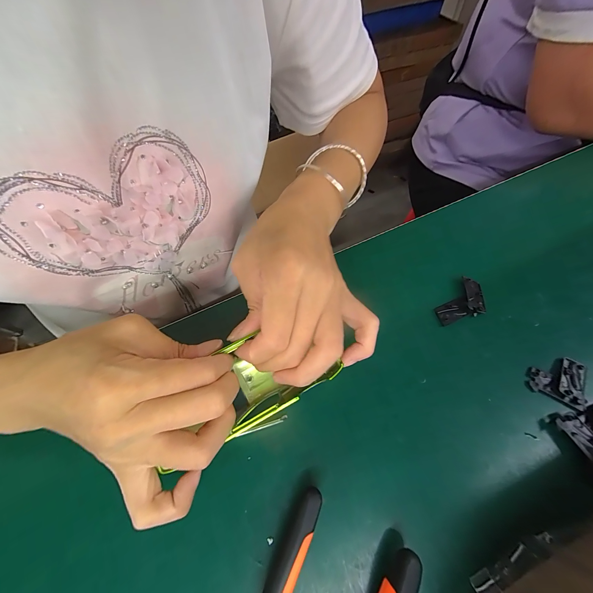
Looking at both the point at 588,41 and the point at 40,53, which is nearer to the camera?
the point at 40,53

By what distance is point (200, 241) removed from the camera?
0.758ft

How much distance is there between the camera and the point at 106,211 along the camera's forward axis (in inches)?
6.64

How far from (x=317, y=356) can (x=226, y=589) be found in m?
0.14

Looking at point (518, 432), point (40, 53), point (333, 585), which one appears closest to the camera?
point (40, 53)

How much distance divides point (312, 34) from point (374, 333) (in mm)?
224

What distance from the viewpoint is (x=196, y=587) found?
151 millimetres

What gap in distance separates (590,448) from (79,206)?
35.0 centimetres

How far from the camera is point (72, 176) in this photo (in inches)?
5.83

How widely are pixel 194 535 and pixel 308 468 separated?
0.08m

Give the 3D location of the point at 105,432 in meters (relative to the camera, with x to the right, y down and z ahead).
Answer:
(-0.090, 0.064, 0.123)

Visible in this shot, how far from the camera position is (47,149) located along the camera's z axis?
0.14 metres

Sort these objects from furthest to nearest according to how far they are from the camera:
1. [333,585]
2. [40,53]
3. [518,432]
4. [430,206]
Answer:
1. [430,206]
2. [518,432]
3. [333,585]
4. [40,53]

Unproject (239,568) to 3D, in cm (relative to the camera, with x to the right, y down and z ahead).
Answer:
(-3.3, 15.9, 15.3)

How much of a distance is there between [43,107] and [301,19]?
174 mm

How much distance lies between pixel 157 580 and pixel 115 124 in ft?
0.87

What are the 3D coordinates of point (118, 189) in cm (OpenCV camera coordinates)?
(-11.3, -6.8, 16.5)

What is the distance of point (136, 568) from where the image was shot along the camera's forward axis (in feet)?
0.51

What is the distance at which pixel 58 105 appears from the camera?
0.417ft

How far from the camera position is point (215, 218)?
0.22 meters

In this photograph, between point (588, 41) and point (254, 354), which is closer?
point (254, 354)

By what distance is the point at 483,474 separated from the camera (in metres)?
0.17
